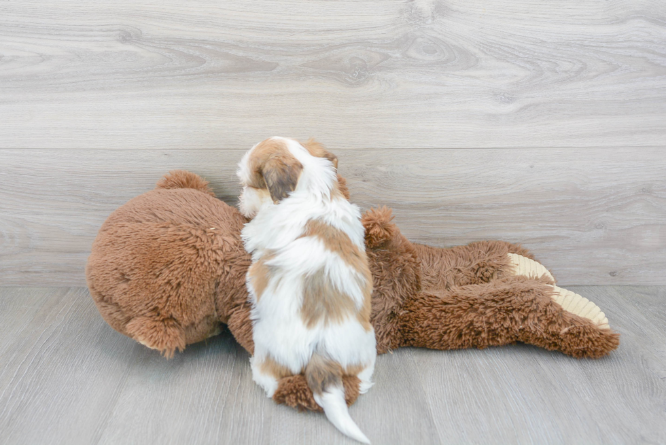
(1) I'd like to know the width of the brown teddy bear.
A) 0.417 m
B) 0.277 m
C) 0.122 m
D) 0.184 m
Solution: B
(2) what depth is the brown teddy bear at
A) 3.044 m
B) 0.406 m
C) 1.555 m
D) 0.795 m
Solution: D
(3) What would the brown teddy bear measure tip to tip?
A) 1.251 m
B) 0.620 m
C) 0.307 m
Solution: B
